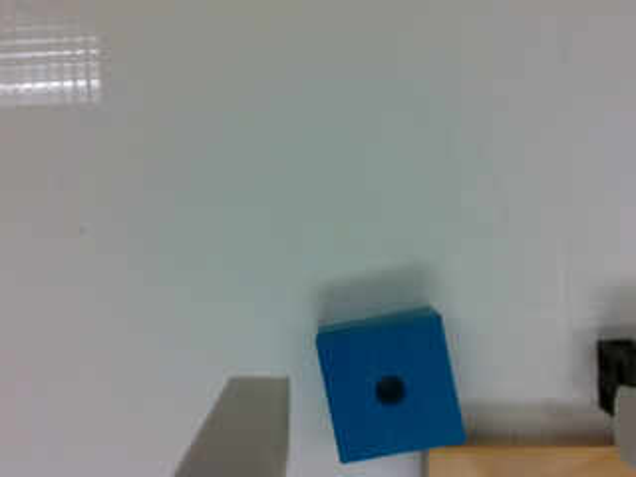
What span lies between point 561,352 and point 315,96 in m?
0.205

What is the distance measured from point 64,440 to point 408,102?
0.922 feet

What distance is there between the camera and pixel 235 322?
0.356 meters

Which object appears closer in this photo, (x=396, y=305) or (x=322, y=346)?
(x=322, y=346)

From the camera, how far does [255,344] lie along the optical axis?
0.357 m

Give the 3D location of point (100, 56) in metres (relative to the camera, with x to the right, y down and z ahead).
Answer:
(-0.124, -0.102, 0.347)

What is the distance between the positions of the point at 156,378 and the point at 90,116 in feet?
0.512

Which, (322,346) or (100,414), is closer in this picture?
(322,346)

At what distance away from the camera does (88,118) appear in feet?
1.146

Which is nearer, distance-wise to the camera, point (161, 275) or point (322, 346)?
point (322, 346)

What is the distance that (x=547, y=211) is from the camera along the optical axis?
0.350 metres

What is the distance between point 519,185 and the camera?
0.349 meters

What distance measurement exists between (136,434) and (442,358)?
184 mm

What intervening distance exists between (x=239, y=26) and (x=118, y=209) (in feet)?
0.410

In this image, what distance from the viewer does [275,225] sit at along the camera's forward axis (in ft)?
1.156

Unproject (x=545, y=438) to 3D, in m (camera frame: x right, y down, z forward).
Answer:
(0.132, 0.118, 0.360)

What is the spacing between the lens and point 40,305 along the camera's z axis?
35.7cm

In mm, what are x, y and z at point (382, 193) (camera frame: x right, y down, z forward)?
(36, -25, 350)

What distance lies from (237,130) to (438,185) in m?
0.119

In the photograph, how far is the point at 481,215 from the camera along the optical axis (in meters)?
0.351

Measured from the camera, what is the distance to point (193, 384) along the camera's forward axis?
35.9 cm
